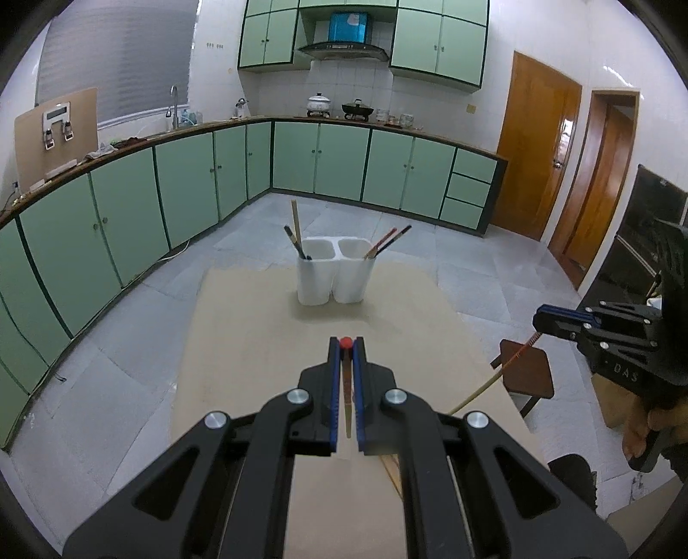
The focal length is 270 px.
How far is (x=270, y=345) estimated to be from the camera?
44.7 centimetres

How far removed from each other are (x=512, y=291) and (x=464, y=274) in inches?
15.41

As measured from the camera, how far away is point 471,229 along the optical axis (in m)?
2.220

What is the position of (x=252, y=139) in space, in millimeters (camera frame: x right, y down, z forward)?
(-790, -1215, 1917)

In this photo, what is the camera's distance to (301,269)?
18.91 inches

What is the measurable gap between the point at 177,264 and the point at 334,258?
4.588ft

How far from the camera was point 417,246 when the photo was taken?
1921mm

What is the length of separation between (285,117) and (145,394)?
2384 millimetres

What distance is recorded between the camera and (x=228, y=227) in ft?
6.051

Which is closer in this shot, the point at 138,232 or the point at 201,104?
the point at 138,232

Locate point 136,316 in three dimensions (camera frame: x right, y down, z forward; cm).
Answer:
(-107.8, 17.6, 103.8)

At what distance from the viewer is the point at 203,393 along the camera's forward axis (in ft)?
1.146

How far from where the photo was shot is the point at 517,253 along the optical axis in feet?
6.939

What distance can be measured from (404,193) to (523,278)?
1.251 m

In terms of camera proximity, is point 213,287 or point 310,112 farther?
point 310,112

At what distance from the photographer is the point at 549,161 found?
1.984 meters

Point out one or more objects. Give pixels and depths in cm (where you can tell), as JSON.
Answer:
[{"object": "chopstick", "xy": [346, 404]}, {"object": "table", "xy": [258, 344], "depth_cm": 44.6}]

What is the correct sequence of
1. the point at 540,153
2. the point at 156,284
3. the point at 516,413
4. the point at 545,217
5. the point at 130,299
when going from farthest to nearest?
the point at 545,217
the point at 540,153
the point at 156,284
the point at 130,299
the point at 516,413
